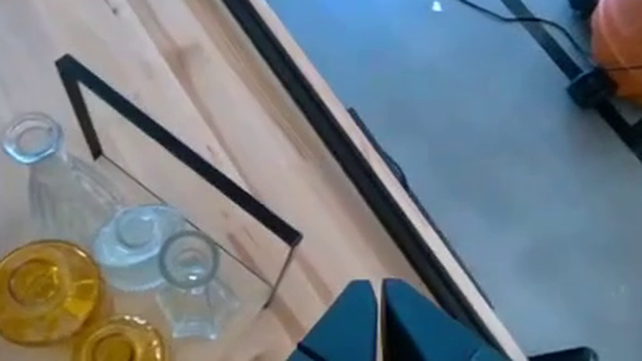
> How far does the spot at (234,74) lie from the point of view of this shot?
0.59m
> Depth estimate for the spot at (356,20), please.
1.79m
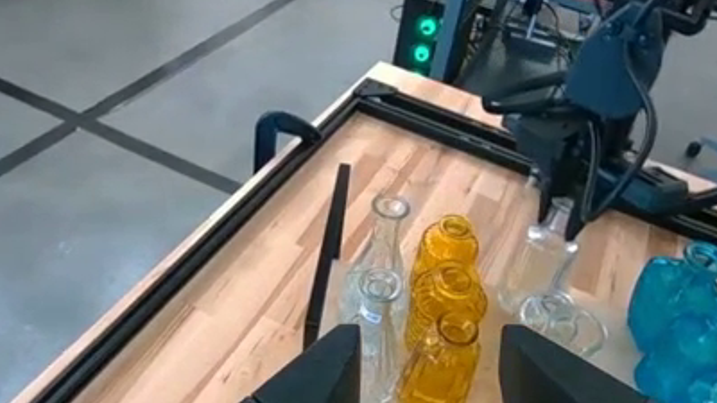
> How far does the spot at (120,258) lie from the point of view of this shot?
1.80m
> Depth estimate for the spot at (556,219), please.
0.56m
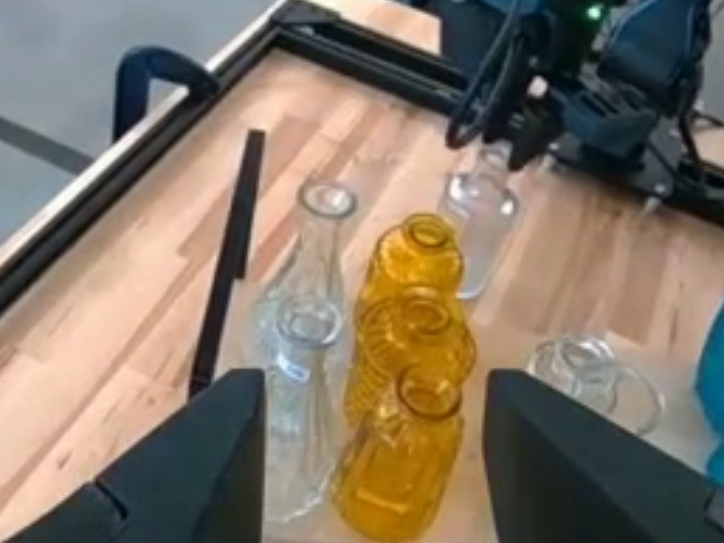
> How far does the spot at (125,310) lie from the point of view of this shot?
0.68m
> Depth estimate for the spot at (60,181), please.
2.00m
